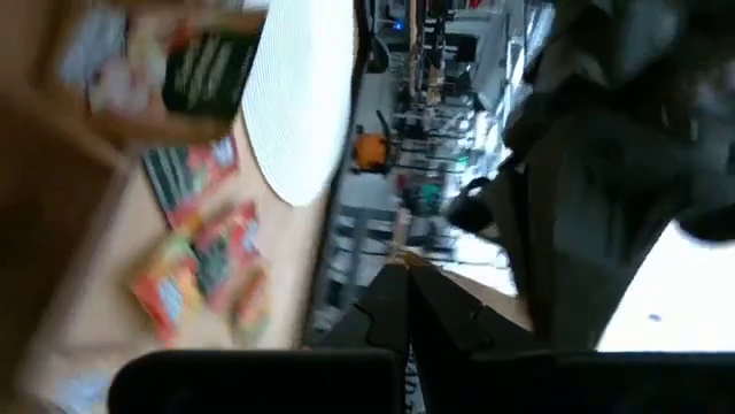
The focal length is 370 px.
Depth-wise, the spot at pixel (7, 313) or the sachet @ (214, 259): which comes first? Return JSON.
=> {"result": "spot at pixel (7, 313)"}
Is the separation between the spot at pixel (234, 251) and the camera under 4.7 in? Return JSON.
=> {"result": false}
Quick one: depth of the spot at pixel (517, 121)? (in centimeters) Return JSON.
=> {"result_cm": 16.1}
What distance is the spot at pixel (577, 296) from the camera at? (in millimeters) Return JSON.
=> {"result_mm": 113}
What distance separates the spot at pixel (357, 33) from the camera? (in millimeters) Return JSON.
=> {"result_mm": 634}
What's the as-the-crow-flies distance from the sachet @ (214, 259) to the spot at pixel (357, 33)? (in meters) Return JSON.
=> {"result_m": 0.510}
